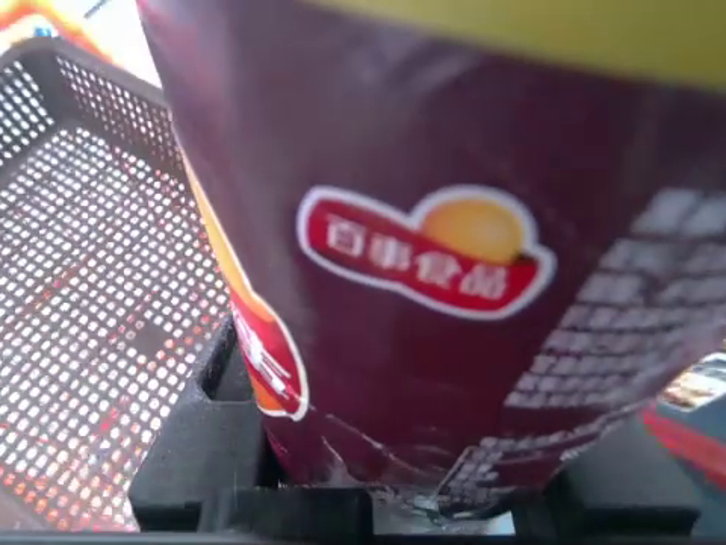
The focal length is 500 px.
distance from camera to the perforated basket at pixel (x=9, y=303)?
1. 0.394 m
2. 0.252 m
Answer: 1
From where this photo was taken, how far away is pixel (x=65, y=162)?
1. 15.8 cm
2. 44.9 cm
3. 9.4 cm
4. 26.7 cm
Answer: 2
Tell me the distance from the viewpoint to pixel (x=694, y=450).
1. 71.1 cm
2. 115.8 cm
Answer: 1
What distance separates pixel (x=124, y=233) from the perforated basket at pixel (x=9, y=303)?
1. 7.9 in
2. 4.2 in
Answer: 2
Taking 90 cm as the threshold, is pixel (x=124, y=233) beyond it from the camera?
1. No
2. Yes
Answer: 1
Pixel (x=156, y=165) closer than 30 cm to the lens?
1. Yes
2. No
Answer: 2
